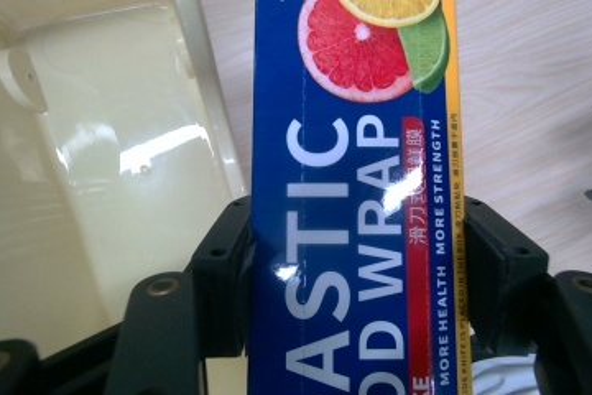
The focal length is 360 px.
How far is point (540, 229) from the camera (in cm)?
41.9
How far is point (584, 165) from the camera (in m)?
0.43
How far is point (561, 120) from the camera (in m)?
0.42
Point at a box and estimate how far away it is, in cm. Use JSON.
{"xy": [352, 198], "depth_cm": 8.7}
